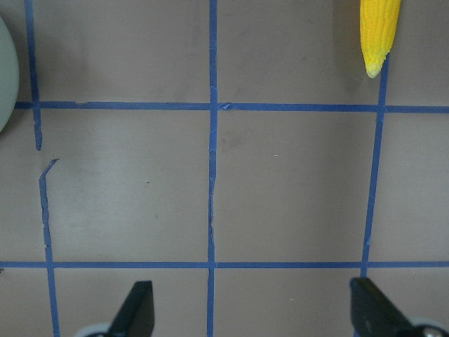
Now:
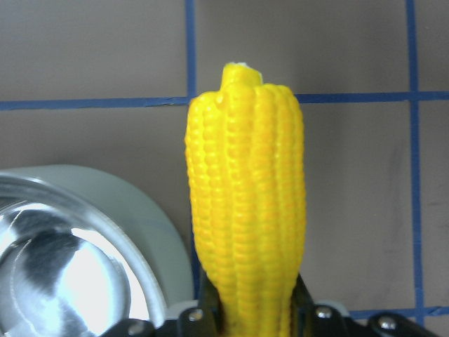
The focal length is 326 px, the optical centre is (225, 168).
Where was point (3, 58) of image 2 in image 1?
out of view
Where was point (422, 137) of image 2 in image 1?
out of view
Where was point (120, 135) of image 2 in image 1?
out of view
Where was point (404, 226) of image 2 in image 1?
[203, 33]
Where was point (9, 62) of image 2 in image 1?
out of view
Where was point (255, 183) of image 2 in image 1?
out of view
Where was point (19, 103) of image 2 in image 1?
out of view
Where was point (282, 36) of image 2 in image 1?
out of view
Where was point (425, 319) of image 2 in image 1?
[220, 113]
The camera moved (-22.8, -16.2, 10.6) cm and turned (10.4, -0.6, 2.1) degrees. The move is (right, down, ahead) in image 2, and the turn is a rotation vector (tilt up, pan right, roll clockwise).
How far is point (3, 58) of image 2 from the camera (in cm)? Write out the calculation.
Same point in image 1: out of view, so can't triangulate
Estimated depth: about 34.5 cm
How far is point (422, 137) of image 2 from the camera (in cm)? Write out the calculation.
Same point in image 1: out of view, so can't triangulate
Estimated depth: about 35.7 cm
